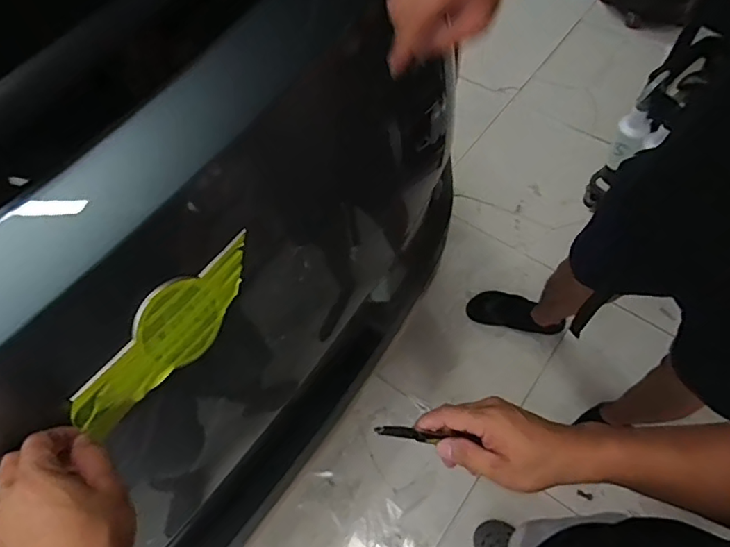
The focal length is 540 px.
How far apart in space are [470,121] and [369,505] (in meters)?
1.312

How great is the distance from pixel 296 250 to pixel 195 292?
0.578 meters

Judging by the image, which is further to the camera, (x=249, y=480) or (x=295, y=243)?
(x=295, y=243)

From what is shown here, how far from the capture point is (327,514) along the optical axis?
1.289m

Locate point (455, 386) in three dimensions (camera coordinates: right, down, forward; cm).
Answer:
(24.3, 30.6, 144.2)

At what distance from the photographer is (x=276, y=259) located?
1021 millimetres

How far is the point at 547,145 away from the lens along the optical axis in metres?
1.903

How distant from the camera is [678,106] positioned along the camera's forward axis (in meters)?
1.254

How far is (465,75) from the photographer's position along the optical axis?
6.155 feet

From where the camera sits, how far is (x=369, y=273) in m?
1.112

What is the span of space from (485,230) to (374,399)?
638mm

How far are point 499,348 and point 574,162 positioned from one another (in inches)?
31.86

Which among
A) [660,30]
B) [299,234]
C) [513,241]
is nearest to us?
[299,234]

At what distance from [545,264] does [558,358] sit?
0.961 feet

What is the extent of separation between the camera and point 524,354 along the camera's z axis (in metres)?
1.461

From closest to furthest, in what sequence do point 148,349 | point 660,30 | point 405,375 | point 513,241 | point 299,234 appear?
point 148,349 → point 299,234 → point 405,375 → point 513,241 → point 660,30

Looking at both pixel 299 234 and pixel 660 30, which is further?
pixel 660 30

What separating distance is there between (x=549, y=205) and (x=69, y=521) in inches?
62.76

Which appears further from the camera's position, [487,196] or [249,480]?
[487,196]

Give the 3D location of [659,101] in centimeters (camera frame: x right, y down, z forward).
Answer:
(71.5, -41.7, 129.2)

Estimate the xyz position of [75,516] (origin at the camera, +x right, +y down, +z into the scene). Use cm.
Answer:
(-17.9, 15.0, 33.4)

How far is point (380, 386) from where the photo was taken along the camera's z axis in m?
1.423

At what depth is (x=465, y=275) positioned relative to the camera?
160.4cm
